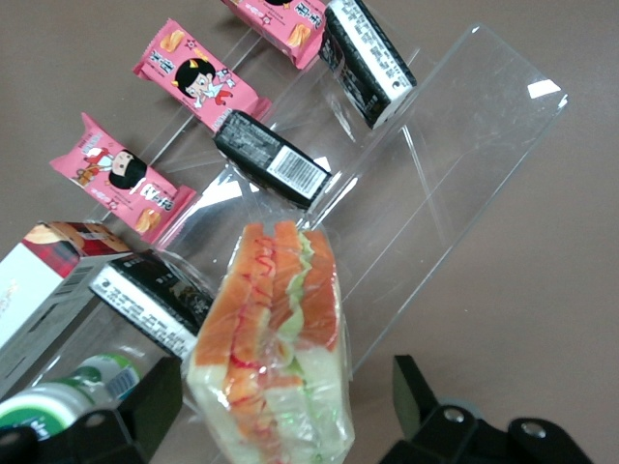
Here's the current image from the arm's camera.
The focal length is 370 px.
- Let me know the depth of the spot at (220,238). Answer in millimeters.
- Around 365 mm.
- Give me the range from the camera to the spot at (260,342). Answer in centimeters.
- The spot at (260,342) sits about 12.3 cm away.
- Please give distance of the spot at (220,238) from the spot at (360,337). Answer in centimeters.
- It's about 16.9 cm.
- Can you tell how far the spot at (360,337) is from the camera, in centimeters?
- Looks like 36.6 cm.
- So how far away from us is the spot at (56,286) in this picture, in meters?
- Close to 0.253 m.
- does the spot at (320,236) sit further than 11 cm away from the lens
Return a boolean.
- true
